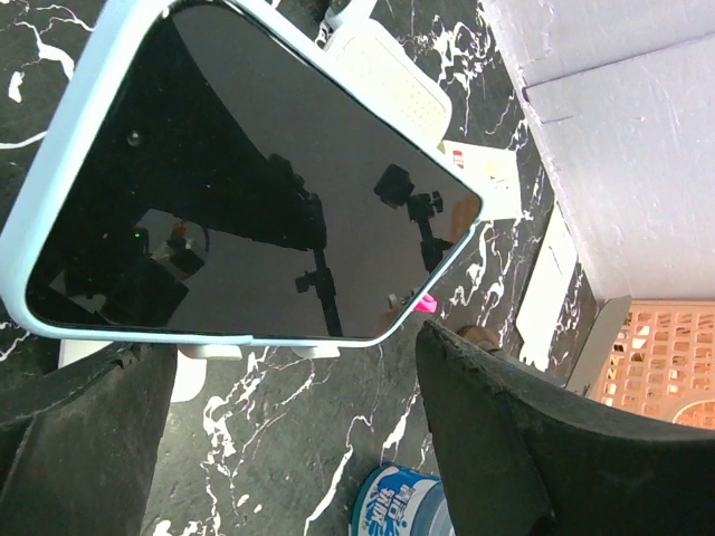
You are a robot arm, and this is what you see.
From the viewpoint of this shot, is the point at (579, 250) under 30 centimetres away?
no
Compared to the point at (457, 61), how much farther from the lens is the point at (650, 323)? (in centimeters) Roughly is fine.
approx. 24 centimetres
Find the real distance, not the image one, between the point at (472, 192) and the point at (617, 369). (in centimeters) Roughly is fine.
approx. 57 centimetres
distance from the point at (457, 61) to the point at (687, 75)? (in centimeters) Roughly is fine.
approx. 21 centimetres
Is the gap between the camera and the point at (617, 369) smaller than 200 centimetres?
yes
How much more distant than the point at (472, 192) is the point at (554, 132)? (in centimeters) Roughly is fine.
approx. 37 centimetres
